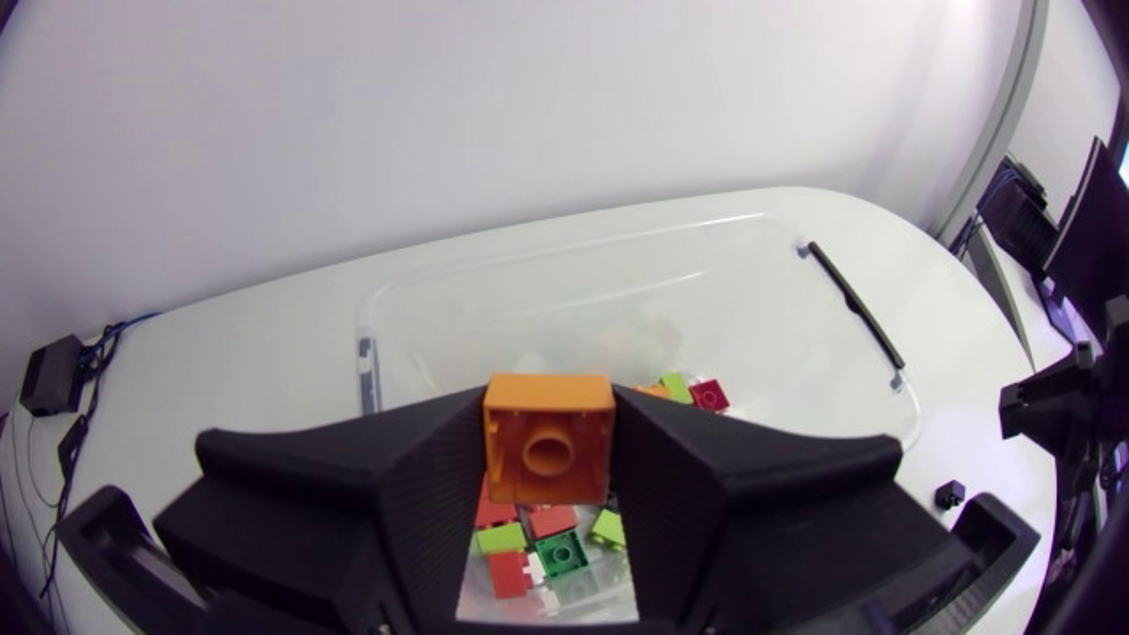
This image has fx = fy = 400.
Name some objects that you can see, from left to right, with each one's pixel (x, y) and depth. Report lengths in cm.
lime green toy brick: [505, 537]; 23.4 cm
red toy brick: [507, 568]; 19.8 cm
red toy brick: [556, 519]; 24.5 cm
green toy brick: [558, 554]; 23.5 cm
lime green toy brick: [607, 530]; 24.2 cm
lime green toy brick: [678, 388]; 31.4 cm
red toy brick: [708, 395]; 31.9 cm
clear plastic bin: [736, 302]; 29.8 cm

